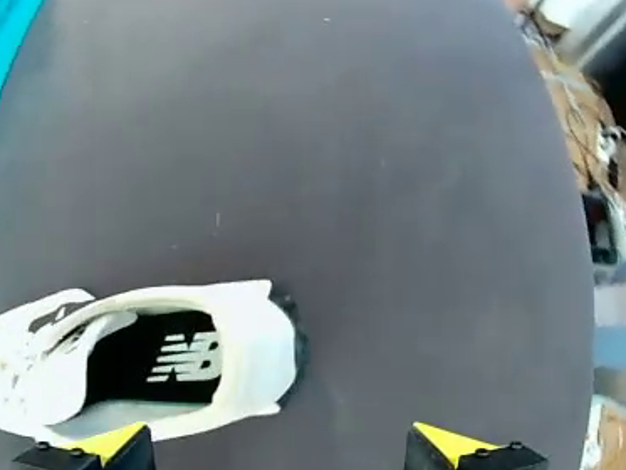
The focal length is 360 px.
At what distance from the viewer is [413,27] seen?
326 mm

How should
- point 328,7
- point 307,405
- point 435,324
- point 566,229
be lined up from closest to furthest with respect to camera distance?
point 307,405, point 435,324, point 566,229, point 328,7

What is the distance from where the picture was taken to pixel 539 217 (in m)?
0.28

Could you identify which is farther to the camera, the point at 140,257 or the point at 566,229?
the point at 566,229

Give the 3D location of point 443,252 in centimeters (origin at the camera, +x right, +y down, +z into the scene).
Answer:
(10.3, 1.1, 26.6)

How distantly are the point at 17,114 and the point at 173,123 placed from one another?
21.0 centimetres

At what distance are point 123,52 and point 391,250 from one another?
0.33m

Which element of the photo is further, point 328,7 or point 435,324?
point 328,7

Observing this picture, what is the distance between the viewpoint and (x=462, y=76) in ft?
1.03

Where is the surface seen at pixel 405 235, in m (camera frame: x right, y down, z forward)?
(0.071, -0.001, 0.267)

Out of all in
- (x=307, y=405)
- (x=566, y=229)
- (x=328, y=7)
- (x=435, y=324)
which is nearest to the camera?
(x=307, y=405)

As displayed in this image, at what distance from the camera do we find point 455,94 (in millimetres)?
306

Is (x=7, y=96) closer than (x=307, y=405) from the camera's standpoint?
No

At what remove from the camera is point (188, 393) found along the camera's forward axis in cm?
18.8

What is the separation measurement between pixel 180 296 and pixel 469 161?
0.26 meters

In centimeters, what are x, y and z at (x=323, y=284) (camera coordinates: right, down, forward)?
(0.7, 3.5, 25.4)

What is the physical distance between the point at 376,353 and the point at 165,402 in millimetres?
150

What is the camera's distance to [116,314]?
0.16m

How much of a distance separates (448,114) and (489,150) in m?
0.05

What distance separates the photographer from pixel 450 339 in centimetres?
25.0

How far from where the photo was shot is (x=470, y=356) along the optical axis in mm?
248

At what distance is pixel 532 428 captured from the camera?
23.5 cm

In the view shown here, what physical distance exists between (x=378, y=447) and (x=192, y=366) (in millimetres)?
150
